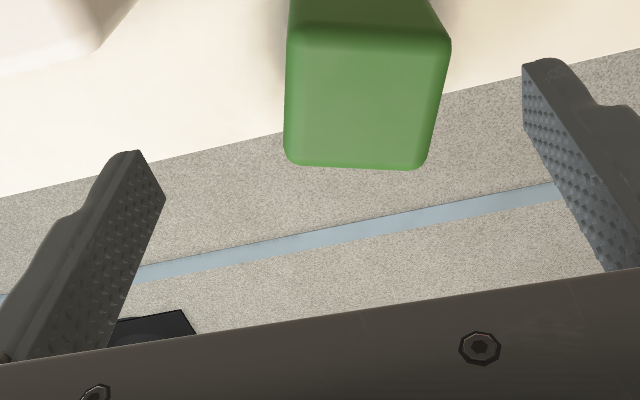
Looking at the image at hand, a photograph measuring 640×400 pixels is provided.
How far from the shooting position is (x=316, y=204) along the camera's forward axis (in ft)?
4.95

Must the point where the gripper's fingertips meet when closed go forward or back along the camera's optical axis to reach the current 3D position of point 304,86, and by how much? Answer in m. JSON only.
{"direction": "forward", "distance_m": 0.129}

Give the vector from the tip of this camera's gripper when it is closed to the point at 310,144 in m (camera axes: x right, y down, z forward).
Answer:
(-0.007, -0.014, 0.151)

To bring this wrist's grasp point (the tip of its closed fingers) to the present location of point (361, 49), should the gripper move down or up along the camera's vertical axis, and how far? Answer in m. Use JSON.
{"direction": "up", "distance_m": 0.060}

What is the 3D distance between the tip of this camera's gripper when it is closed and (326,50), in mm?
131

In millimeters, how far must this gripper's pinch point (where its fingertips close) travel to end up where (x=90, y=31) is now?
127

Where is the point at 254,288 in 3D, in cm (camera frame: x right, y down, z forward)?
(-21.6, 29.2, 171.9)

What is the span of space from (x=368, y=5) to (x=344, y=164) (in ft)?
0.30

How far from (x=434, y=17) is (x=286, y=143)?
11.0cm

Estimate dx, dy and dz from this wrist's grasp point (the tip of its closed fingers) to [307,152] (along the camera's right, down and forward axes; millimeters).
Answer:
(-9, -10, 155)

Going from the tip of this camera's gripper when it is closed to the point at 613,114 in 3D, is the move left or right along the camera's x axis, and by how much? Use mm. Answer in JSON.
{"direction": "right", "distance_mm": 60}

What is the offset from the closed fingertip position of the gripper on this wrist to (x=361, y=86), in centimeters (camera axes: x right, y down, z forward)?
(2.1, -4.3, 13.0)

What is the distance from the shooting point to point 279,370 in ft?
0.22

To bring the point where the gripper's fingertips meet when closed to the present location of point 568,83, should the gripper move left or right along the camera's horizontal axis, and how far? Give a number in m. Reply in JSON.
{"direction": "right", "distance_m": 0.057}

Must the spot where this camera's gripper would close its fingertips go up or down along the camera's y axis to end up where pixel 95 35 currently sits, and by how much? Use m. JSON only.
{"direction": "up", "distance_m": 0.051}

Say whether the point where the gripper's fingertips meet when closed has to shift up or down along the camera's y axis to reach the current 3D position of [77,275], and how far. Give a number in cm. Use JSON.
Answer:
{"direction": "down", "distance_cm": 3.6}

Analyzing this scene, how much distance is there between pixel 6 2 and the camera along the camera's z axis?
8.04 inches

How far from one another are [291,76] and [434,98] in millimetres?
80

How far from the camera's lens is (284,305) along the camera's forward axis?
1773 millimetres

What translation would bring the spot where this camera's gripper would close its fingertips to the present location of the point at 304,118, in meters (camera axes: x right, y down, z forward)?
(-0.011, -0.028, 0.141)
